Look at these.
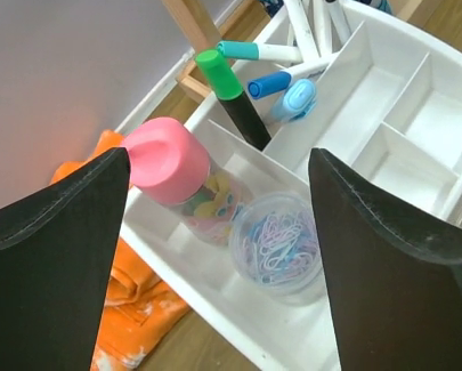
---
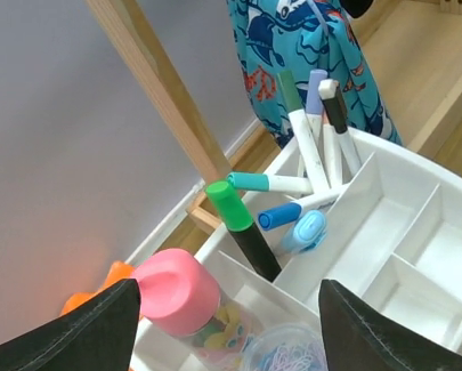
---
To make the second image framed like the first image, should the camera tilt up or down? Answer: down
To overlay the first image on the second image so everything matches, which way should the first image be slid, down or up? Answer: down
